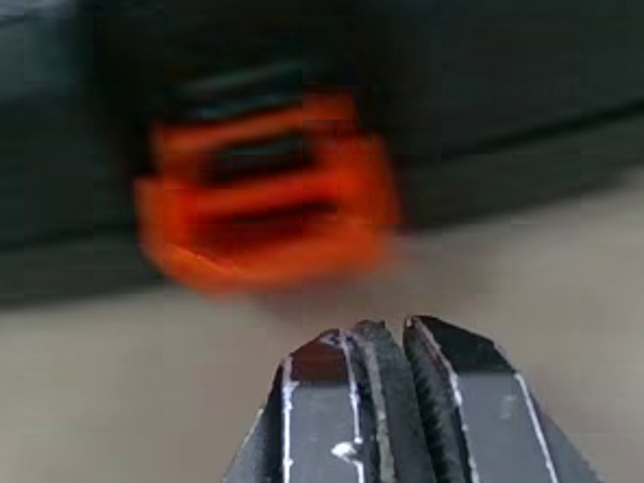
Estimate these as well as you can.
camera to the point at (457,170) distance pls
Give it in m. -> 0.128 metres
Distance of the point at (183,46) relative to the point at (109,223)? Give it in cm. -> 3.0 centimetres
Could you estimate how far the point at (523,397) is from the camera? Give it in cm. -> 7.3 centimetres
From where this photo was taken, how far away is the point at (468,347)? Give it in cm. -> 8.1 centimetres
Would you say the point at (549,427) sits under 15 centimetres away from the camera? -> yes
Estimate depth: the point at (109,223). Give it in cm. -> 12.2 centimetres
